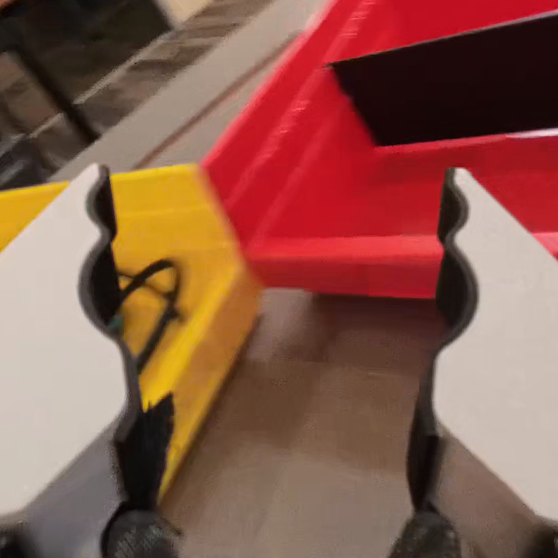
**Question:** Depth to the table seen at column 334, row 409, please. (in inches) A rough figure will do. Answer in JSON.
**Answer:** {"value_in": 11}

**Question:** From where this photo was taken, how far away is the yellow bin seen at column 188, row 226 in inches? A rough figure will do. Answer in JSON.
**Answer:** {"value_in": 13}

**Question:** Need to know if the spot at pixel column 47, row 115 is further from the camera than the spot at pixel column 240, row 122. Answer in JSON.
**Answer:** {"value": true}

